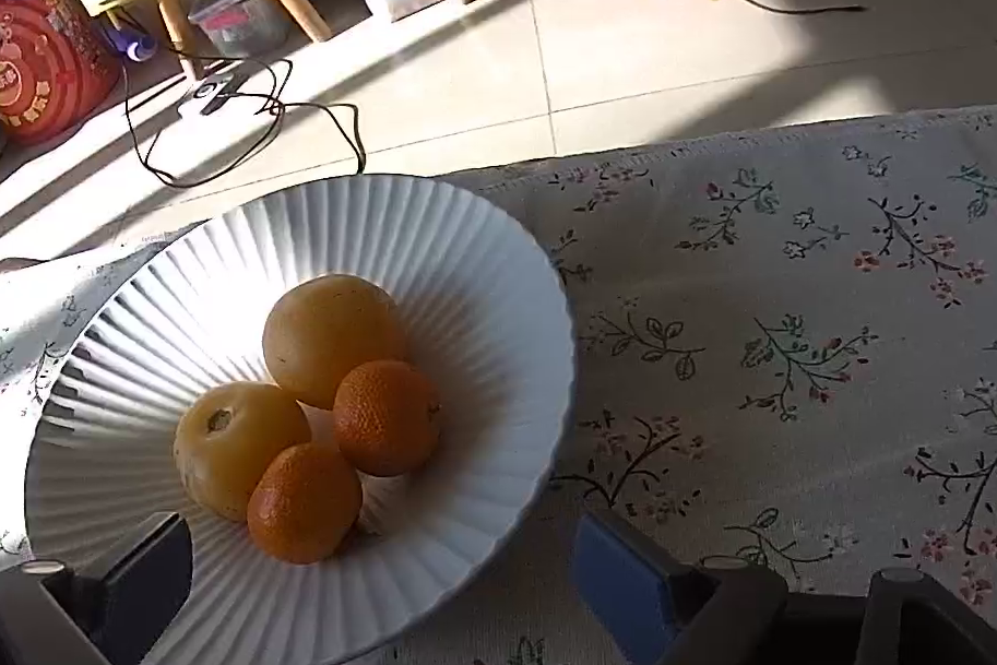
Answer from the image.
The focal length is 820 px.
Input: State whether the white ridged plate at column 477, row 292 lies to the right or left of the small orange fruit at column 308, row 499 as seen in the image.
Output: right
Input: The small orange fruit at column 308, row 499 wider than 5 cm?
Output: No.
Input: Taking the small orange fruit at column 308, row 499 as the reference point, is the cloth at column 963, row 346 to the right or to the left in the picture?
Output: right
